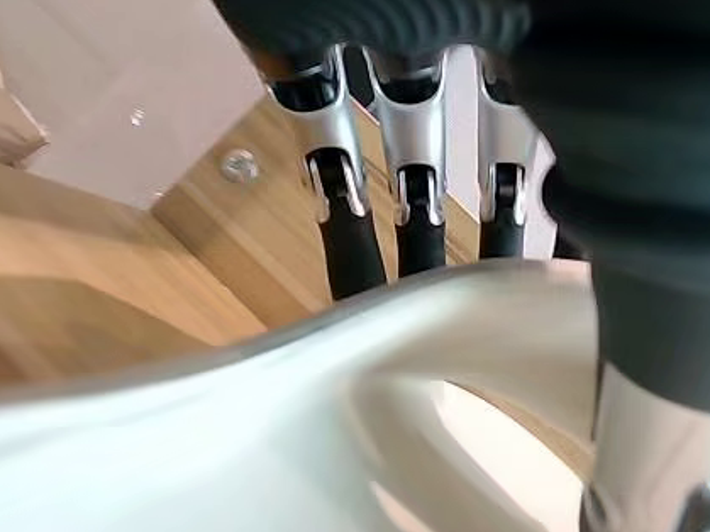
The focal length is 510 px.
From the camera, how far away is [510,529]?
0.096m

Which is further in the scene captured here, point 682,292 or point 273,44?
point 273,44

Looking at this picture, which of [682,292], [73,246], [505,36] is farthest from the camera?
[73,246]

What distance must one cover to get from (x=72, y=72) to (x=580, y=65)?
0.171m

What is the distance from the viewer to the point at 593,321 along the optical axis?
2.97 inches

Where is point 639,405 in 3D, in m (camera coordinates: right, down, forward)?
(0.027, 0.013, 0.044)

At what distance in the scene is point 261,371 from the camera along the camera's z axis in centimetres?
8.9

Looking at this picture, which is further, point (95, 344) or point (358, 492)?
point (358, 492)

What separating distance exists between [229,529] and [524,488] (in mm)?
59

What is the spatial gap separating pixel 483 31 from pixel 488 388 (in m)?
0.064

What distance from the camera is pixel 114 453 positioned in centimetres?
8.3

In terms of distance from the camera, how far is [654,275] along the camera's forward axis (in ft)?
0.144

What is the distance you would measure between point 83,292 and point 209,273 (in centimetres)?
5.5

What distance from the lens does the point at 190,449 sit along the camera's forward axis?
96 millimetres

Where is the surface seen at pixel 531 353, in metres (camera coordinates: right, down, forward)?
(0.031, 0.015, 0.086)

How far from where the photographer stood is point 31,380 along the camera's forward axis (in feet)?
0.229

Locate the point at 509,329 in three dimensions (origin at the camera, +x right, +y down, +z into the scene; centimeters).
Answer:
(2.7, 1.1, 8.5)

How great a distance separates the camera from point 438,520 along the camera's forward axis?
0.094m

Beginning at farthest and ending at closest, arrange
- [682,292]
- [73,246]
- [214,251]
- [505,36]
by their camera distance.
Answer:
[214,251], [73,246], [505,36], [682,292]

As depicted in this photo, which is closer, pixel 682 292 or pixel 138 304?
pixel 682 292

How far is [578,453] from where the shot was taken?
0.330 feet

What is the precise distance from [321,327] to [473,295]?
2.8 centimetres
